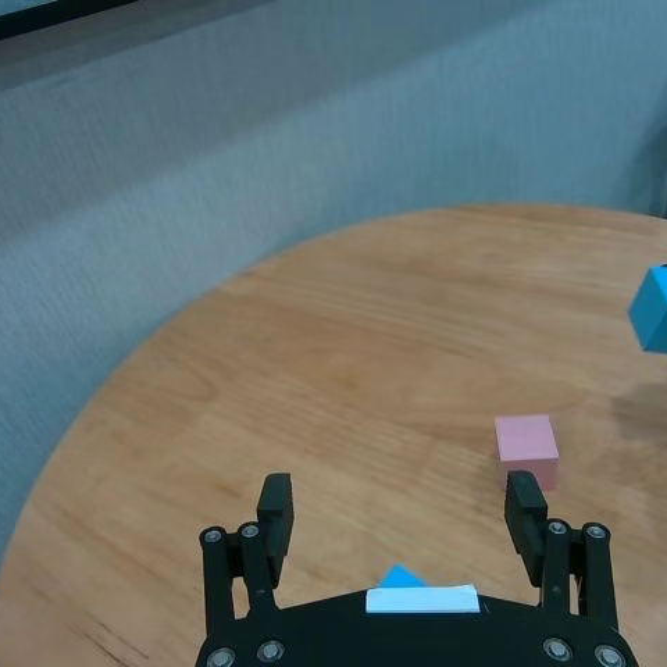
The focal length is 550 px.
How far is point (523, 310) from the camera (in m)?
0.424
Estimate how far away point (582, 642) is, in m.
0.095
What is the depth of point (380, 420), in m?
0.366
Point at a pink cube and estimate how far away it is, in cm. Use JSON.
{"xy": [527, 443], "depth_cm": 29.5}
